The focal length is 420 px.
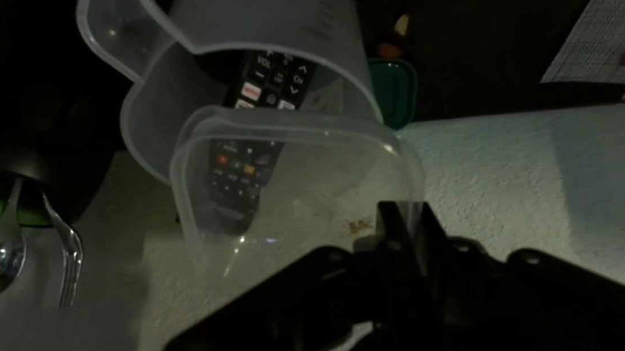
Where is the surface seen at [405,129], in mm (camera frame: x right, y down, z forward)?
(85, -42, 379)

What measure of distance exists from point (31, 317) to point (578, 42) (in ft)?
1.579

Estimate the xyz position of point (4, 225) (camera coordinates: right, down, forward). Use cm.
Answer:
(-22.8, 3.8, 31.6)

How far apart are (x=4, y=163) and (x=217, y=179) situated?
17.0 cm

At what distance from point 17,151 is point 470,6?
309mm

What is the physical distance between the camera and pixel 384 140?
0.177m

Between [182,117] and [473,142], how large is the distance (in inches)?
9.51

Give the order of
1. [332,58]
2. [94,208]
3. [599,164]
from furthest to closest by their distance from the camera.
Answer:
[94,208]
[599,164]
[332,58]

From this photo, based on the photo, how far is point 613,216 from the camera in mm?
309

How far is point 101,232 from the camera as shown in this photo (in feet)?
1.251

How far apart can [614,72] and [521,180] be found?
10.5 centimetres

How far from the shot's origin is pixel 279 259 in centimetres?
22.1

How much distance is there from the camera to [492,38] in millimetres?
293

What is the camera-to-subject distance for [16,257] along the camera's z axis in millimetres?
315

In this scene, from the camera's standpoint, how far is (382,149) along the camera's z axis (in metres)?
0.178

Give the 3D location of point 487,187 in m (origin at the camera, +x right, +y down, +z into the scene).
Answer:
(0.143, 0.010, 0.337)

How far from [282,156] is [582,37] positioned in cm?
24.3

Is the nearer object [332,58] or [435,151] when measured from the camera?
[332,58]

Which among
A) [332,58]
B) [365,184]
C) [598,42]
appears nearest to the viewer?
[332,58]

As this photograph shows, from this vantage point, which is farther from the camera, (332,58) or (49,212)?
(49,212)

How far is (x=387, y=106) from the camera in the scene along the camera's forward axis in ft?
1.152

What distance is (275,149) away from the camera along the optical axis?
0.619 ft

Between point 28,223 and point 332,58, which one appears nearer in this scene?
point 332,58
